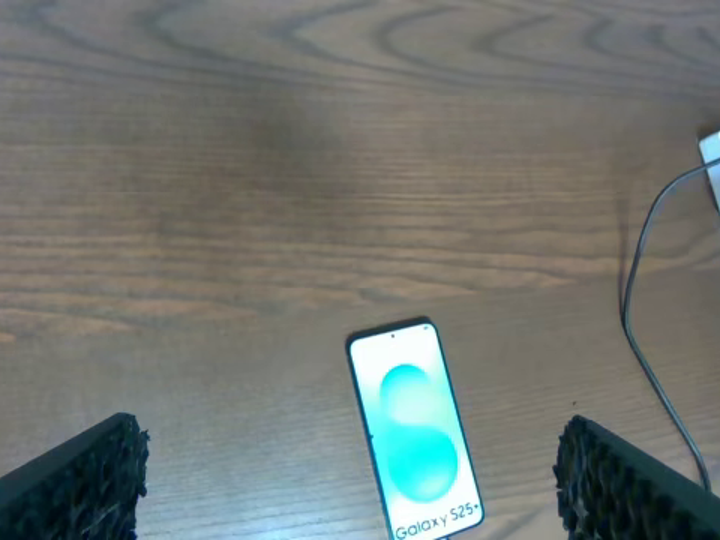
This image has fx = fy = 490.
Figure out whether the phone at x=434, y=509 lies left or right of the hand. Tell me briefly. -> Should be right.
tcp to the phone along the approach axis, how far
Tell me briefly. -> Roughly 17.5 cm ahead of the tips.
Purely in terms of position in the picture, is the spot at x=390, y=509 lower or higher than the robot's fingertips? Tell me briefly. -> In the picture, the spot at x=390, y=509 appears lower than the robot's fingertips.
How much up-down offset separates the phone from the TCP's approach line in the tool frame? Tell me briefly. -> About 24.5 cm down.
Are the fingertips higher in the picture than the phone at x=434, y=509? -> Yes.
